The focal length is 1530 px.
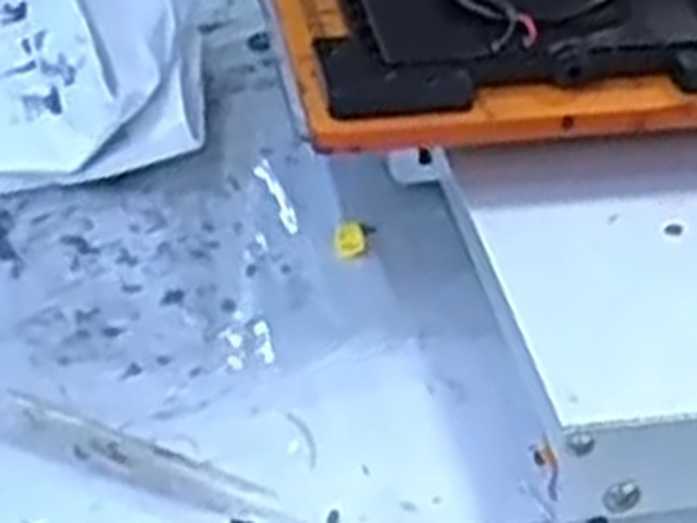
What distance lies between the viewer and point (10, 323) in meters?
0.434

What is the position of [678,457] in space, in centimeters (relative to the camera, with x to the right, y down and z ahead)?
(7.8, 4.6, 35.4)

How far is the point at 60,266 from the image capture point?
0.463m

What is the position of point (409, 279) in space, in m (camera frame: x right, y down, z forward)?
(0.018, 0.006, 0.452)

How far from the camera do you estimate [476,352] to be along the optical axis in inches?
16.41

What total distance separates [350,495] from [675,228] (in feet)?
0.401

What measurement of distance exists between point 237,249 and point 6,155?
87 mm

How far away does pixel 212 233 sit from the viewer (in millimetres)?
480

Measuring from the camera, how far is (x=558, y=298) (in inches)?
15.33

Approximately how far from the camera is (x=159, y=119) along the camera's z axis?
50.1cm

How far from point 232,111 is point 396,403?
19.4 centimetres

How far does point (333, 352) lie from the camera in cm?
42.0

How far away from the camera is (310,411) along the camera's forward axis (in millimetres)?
395

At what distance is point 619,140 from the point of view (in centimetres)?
44.6

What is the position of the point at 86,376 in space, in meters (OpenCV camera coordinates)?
(-0.070, 0.031, 0.411)

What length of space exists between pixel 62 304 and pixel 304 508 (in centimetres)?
11.9
